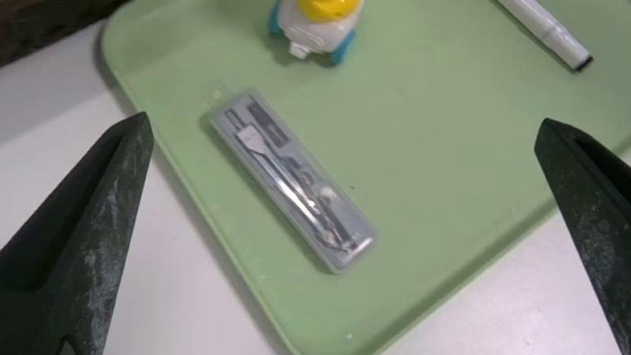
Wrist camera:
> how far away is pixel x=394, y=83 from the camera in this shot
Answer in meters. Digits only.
0.356
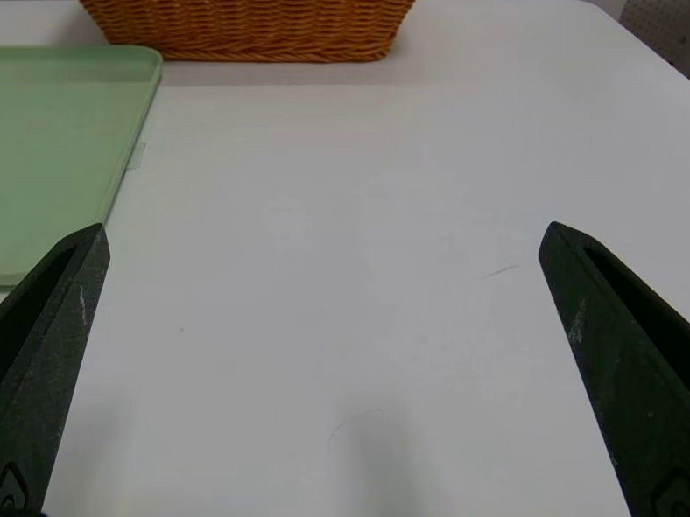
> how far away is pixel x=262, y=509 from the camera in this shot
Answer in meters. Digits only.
0.181
